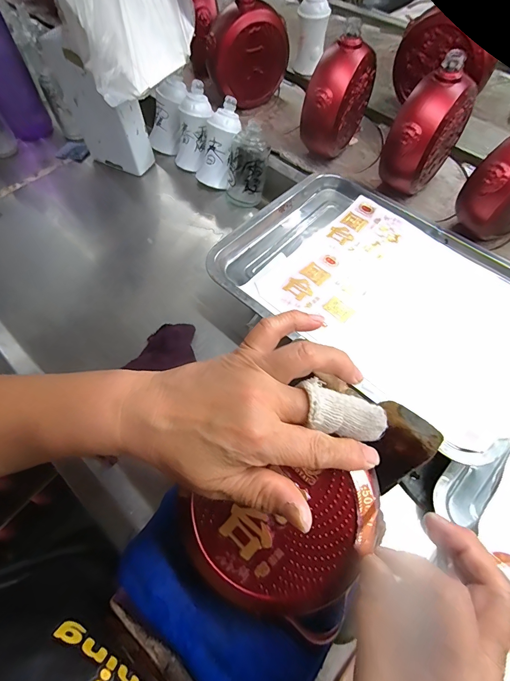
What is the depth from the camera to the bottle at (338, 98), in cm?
49.3
